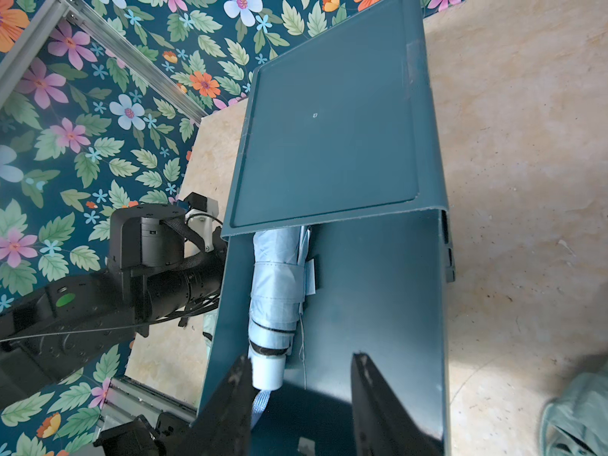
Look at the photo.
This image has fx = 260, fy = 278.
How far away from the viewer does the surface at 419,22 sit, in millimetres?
Approx. 206 millimetres

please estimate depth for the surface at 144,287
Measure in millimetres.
Approx. 256 millimetres

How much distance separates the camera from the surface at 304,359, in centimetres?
Approx. 23.5 centimetres

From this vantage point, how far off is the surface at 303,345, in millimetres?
Approx. 238 millimetres

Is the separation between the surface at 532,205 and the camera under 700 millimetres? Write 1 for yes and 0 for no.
1

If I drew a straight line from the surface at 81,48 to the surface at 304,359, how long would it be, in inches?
Approx. 31.5 inches

